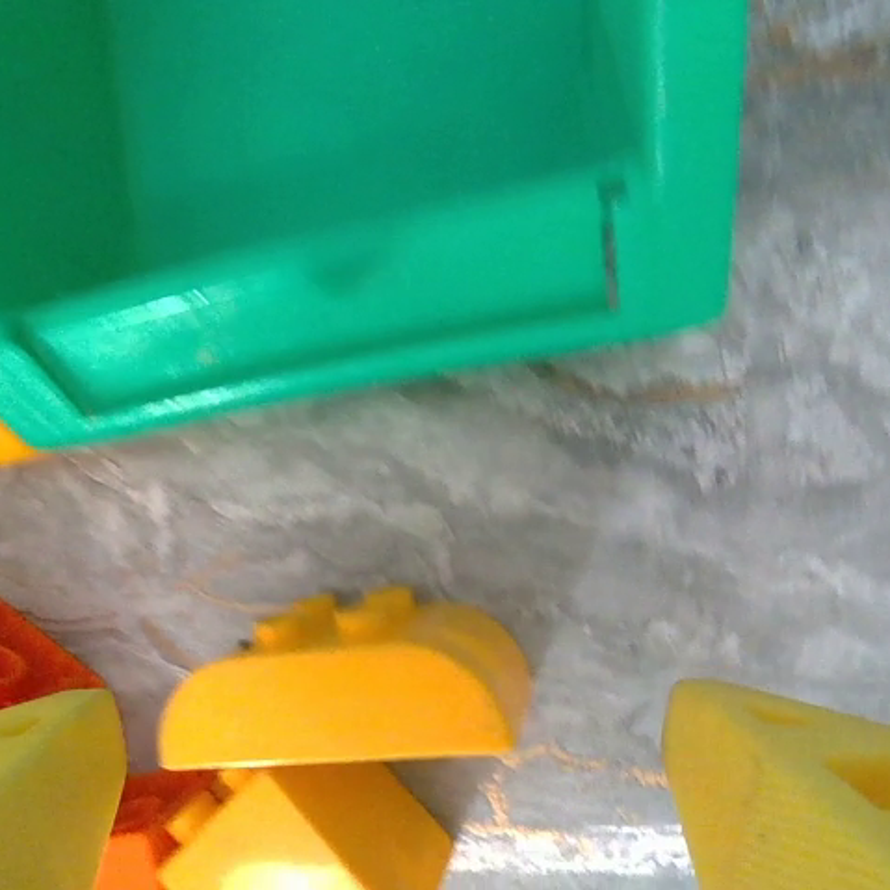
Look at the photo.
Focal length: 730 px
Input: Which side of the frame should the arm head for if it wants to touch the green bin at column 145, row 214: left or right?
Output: left
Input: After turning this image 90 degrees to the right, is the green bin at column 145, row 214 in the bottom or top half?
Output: top
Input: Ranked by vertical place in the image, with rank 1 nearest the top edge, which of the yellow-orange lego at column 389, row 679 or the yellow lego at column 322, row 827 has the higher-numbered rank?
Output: the yellow lego
